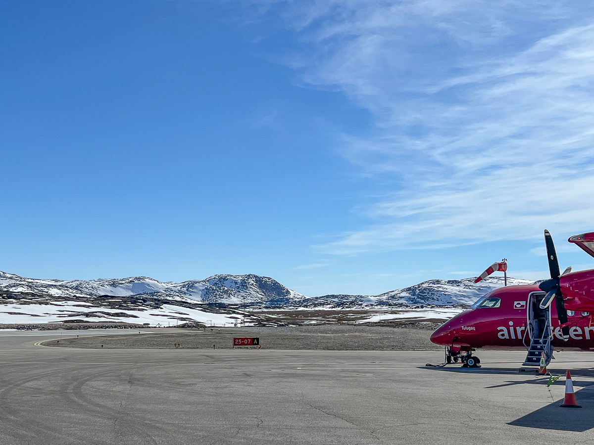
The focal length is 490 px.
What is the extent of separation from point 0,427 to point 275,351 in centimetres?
2968

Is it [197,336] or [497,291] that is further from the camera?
[197,336]

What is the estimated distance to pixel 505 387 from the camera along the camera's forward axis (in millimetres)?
19578

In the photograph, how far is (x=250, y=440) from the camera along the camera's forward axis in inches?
418

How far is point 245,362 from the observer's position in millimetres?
30375

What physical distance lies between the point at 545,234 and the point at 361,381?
10240 millimetres

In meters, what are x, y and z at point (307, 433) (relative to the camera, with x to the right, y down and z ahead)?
(0.24, 4.83, 11.26)

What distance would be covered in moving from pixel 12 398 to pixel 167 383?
5.63 metres

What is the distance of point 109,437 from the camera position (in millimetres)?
10867

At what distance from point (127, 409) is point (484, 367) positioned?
2155 cm

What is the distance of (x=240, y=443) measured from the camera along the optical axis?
10.4 metres

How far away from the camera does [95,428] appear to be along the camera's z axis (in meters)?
11.8

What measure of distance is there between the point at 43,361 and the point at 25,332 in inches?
2041

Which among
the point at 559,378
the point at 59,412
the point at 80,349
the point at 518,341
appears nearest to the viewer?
the point at 59,412

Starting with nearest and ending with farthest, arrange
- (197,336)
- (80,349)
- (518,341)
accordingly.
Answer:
(518,341) < (80,349) < (197,336)

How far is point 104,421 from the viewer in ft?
41.6

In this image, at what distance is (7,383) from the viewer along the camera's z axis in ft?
66.8

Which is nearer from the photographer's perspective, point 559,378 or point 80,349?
point 559,378

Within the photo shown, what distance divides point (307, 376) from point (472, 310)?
1181cm

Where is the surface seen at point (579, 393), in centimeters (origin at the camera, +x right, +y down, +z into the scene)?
(1031, 626, 1797)

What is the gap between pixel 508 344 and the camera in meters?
27.9

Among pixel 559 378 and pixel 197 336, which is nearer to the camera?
pixel 559 378

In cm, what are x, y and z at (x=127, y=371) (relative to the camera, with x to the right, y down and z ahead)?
(-858, 757, 2498)
